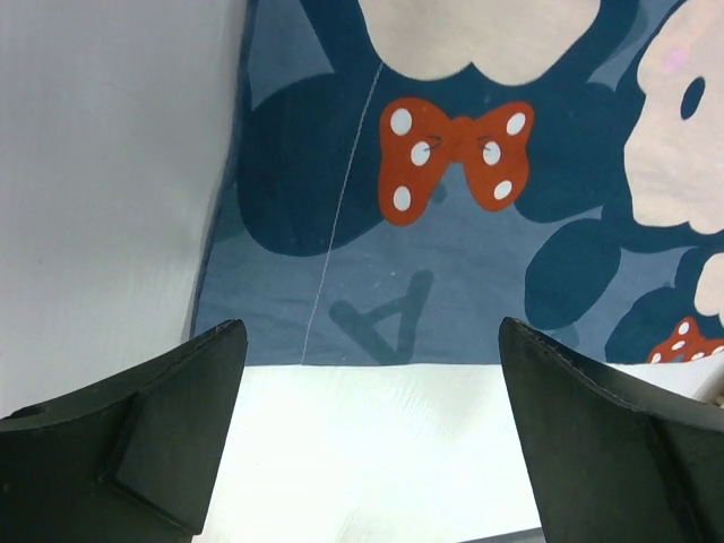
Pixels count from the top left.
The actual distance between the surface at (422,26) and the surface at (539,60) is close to 0.057 meters.
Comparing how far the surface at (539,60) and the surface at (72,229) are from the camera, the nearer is the surface at (72,229).
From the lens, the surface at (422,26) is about 0.158 meters away.
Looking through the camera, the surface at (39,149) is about 0.133 meters away.
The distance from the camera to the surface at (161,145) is 0.145 meters.
